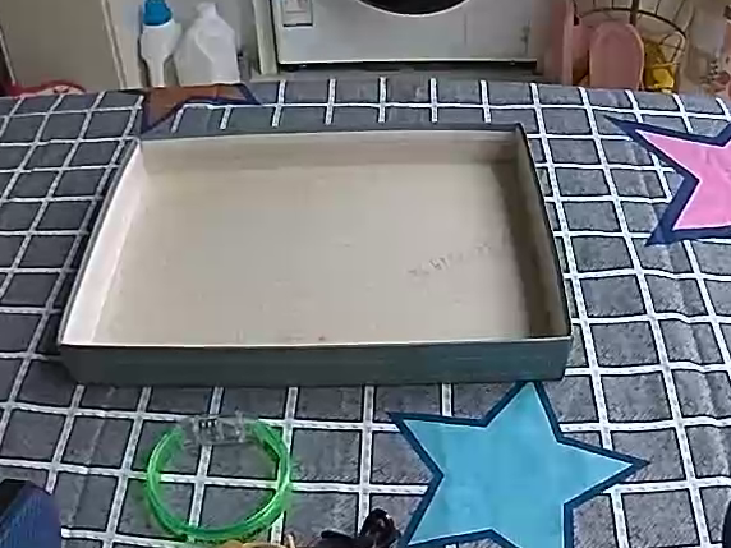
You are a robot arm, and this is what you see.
(1) the shallow grey-green tray, width
I need it in mm.
Solution: ~307 millimetres
(2) Depth to the shallow grey-green tray, please. I need it in mm.
Solution: ~521 millimetres
